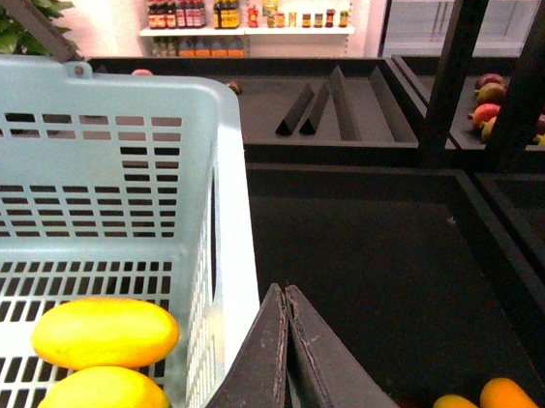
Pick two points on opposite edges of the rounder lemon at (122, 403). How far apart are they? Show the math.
True size ≈ 9.0 cm
Edges: (40, 403), (169, 403)
Size in the image = 169 - 40 = 129 px
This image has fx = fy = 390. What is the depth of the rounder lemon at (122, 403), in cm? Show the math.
Depth = focal length · true size / size in the image = 390 · 9.0 / 129 = 27.2 cm
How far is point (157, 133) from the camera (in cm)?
32.7
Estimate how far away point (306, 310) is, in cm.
8.5
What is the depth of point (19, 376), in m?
0.323
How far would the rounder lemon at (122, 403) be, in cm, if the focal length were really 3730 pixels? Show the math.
Depth = focal length · true size / size in the image = 3730 · 9.0 / 129 = 260.2 cm
